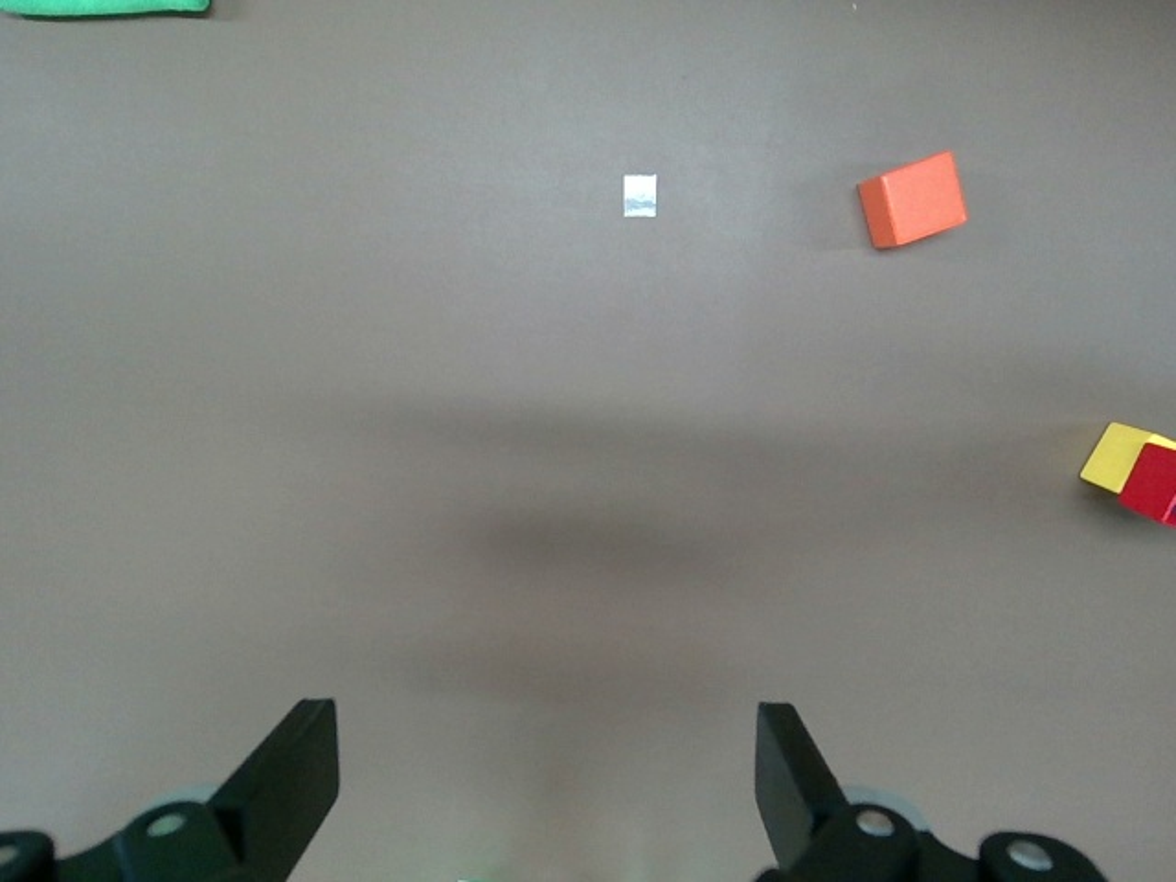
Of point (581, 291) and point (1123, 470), point (1123, 470) is higher.
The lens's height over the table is 556 mm.
